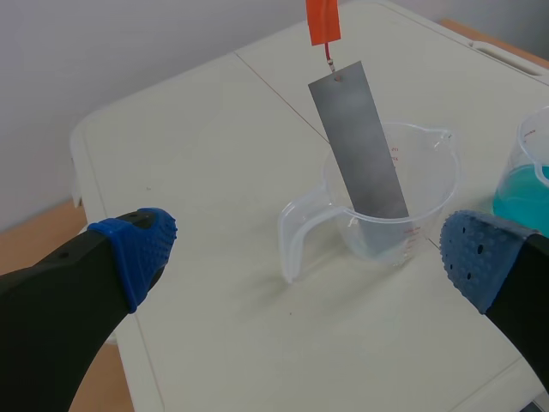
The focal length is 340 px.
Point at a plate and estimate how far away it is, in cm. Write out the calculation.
Position in the image: (359, 159)
Edge pixels: (334, 155), (385, 138)
Size in the image = √((385 − 334)² + (155 − 138)²) = 54 px
Physical size ≈ 4.3 cm
Distance = focal length × physical size / size in the image = 340 × 4.3 / 54 = 27.1 cm
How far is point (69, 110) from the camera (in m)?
0.585
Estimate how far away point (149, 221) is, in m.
0.097
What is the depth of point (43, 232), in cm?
65.6
